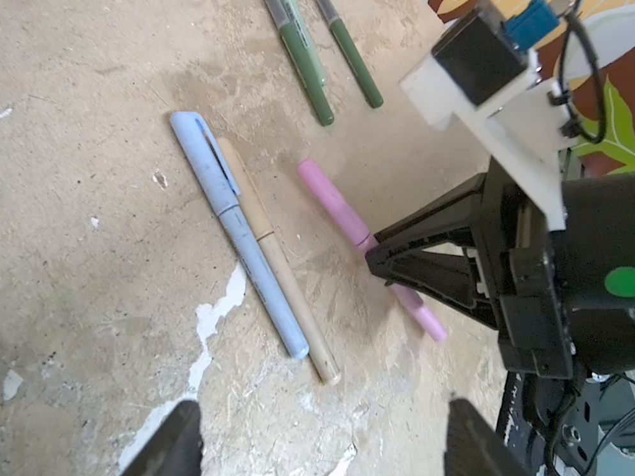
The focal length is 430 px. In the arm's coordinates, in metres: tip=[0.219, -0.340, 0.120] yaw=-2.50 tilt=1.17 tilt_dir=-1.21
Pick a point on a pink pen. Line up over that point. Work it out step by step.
Pink pen: pixel (335, 202)
Where the gripper would land: (165, 467)
Error right in the image ≈ 0.076 m
Error up in the image ≈ 0.137 m
Image right, in the arm's axes = (cos(yaw), sin(yaw)) = (cos(-2.50), sin(-2.50)) = (-0.801, -0.598)
Image up, in the arm's axes = (-sin(yaw), cos(yaw)) = (0.598, -0.801)
Move = error right × image right + error up × image up = 0.076 × (-0.801, -0.598) + 0.137 × (0.598, -0.801) = (0.021, -0.155) m
Goal = tip + move = (0.219, -0.340) + (0.021, -0.155) = (0.240, -0.495) m
Length of the move = √(0.021² + (-0.155)²) = 0.156 m
Already lined up (within 0.02 m)? 0.156 ≥ 0.02, so no
